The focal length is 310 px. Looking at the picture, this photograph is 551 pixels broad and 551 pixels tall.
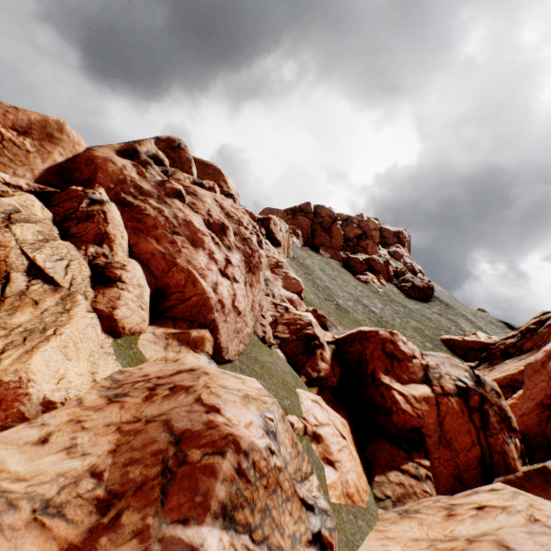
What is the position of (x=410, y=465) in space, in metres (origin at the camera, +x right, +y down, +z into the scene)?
(4.95, 6.98, 11.68)

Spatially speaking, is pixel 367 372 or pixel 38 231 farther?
pixel 367 372

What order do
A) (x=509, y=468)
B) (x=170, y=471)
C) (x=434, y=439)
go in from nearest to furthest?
(x=170, y=471), (x=434, y=439), (x=509, y=468)

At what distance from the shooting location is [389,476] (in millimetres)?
11136

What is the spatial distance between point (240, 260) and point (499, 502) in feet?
34.9

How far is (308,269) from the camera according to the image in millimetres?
47889

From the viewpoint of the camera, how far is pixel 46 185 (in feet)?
31.2

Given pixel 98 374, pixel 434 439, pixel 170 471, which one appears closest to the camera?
pixel 170 471

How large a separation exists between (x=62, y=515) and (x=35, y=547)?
0.32m

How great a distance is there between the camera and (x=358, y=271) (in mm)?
63508

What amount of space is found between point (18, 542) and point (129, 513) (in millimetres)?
1035

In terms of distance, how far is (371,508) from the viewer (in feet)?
31.6

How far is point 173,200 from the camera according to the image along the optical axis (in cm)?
1155

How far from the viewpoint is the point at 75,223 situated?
8.53 meters

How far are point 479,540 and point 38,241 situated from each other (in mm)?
12459

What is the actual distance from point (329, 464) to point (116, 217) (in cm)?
990

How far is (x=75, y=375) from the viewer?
5696 millimetres

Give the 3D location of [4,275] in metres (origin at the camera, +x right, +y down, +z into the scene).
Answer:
(-5.65, -0.01, 6.23)

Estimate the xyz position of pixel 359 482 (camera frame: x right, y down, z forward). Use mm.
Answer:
(2622, 6467, 9908)

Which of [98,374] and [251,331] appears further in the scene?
[251,331]

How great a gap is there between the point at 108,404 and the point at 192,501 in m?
2.57

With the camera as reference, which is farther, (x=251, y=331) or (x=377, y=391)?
(x=377, y=391)

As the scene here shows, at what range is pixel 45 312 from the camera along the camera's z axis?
608cm
